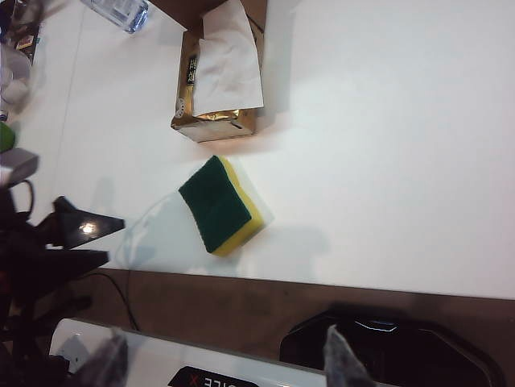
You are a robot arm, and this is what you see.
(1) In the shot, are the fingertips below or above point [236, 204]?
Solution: below
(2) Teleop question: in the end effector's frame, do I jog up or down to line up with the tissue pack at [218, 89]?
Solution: down
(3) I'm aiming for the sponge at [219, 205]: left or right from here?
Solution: left
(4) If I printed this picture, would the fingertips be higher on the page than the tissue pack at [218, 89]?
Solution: no
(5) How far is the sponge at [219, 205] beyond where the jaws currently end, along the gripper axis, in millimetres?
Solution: 295 mm
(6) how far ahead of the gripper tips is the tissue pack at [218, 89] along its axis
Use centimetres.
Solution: 36.6 cm
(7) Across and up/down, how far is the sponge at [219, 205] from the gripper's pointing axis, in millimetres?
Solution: left 48 mm / down 157 mm
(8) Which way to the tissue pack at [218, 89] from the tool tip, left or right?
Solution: left
